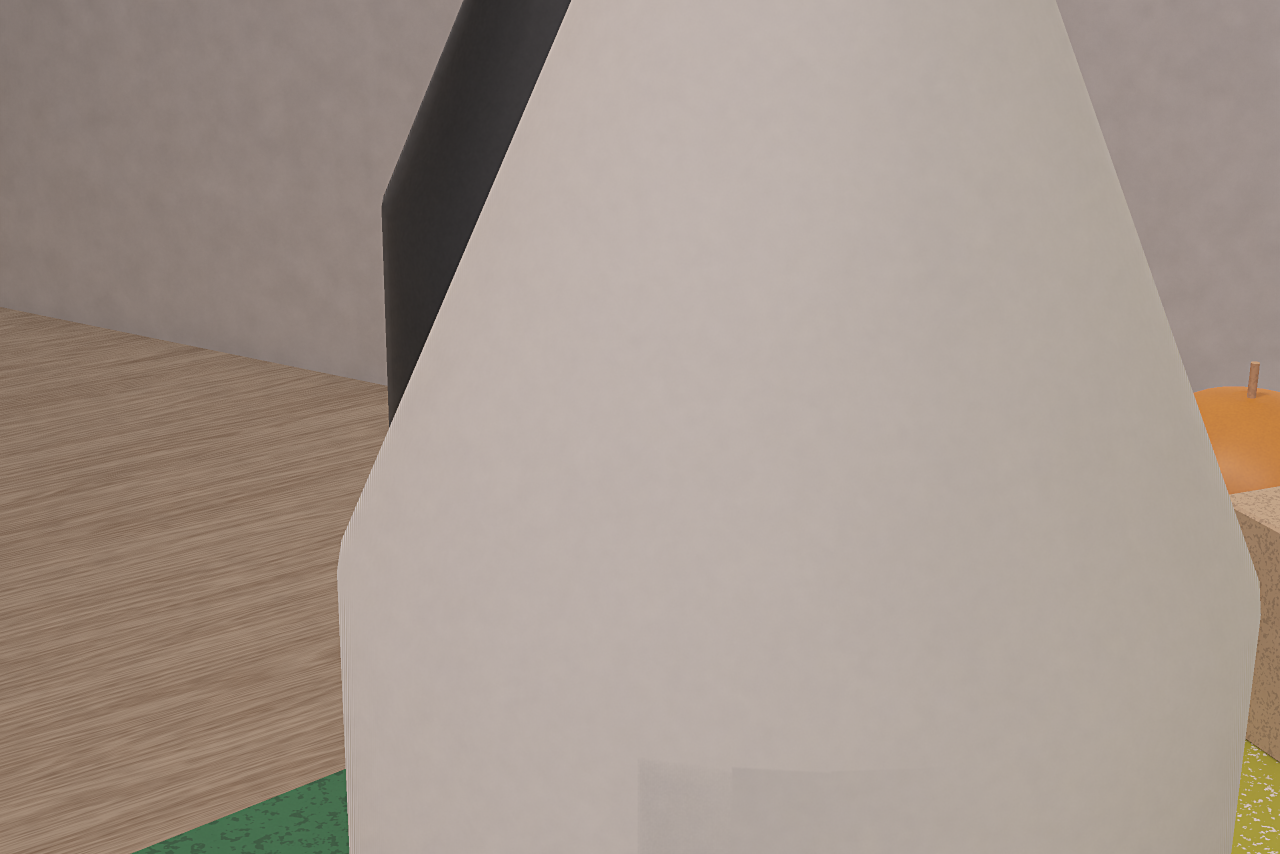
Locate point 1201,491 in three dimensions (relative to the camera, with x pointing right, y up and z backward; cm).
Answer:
(4.2, -0.5, -15.2)

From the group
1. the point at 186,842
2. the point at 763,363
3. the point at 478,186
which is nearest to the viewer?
the point at 763,363

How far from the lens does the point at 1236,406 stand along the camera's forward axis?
0.563 meters

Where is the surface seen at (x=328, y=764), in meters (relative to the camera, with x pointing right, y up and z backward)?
(-0.343, -0.371, -2.220)

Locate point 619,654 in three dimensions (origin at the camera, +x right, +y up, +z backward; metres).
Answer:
(-0.001, -0.015, -0.137)

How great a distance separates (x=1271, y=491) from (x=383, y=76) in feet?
9.377

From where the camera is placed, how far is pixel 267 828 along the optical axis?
0.411m

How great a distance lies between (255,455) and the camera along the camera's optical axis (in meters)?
3.125

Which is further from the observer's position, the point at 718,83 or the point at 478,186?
the point at 478,186

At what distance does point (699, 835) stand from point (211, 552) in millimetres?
2701

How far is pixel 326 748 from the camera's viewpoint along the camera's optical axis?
7.395 ft

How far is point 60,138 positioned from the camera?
3.663 metres

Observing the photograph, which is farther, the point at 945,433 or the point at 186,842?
the point at 186,842

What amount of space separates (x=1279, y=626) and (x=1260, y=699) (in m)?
0.022

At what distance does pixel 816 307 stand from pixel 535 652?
31 millimetres

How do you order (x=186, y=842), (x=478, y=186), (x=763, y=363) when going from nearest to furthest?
(x=763, y=363) → (x=478, y=186) → (x=186, y=842)

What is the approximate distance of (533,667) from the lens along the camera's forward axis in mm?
140

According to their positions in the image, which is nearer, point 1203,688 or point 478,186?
point 1203,688

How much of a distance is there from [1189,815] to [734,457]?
0.045m

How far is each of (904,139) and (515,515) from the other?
0.038m

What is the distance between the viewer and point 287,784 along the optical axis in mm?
2178

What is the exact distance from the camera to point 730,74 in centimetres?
13.8

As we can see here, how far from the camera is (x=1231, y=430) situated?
55.5 cm
